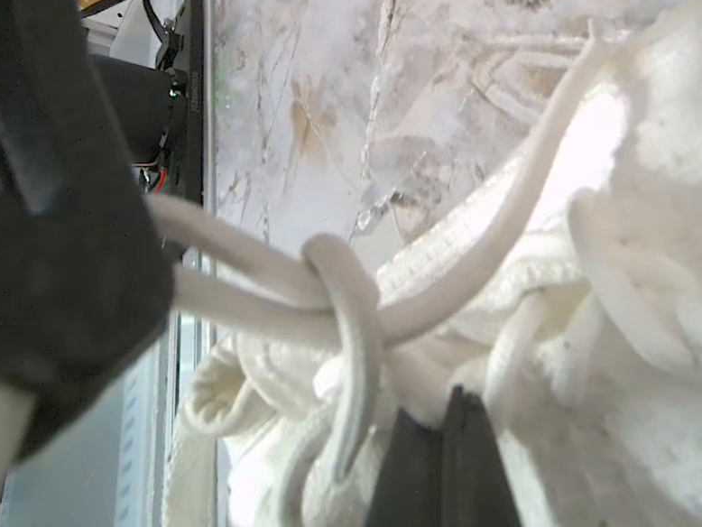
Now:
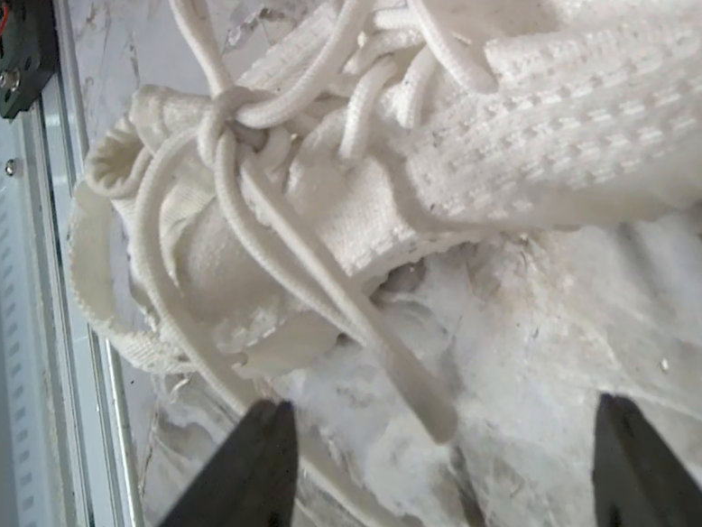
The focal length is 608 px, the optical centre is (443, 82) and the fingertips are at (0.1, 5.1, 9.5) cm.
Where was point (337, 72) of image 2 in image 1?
[469, 308]
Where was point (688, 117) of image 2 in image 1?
out of view
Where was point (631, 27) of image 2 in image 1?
out of view
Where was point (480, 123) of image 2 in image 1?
[670, 410]
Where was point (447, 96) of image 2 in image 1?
[621, 365]
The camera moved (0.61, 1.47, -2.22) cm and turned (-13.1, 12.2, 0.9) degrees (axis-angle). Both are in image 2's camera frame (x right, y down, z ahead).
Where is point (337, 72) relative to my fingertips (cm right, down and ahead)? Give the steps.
Match in image 1: (469, 308)
Lens distortion: small, but non-square pixels can throw off triangulation
Depth ≈ 12.2 cm
Right of the camera = (x - centre x) · depth / focal length = (337 - 443) · 12.2 / 608 = -2.1 cm
Down from the camera = (y - centre y) · depth / focal length = (72 - 82) · 12.2 / 608 = -0.2 cm
From the fingertips = (right, down, depth) - fingertips = (-2.1, -0.2, 12.2) - (0.1, 5.1, 9.5) = (-2.2, -5.3, 2.7) cm
Between the fingers? no
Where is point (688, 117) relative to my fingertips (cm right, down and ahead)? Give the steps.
Match in image 1: out of view, so can't triangulate
Depth ≈ 10.3 cm
Right of the camera = (x - centre x) · depth / focal length = (688 - 443) · 10.3 / 608 = 4.2 cm
Down from the camera = (y - centre y) · depth / focal length = (117 - 82) · 10.3 / 608 = 0.6 cm
From the fingertips = (right, down, depth) - fingertips = (4.2, 0.6, 10.3) - (0.1, 5.1, 9.5) = (4.1, -4.5, 0.8) cm
Between the fingers? no
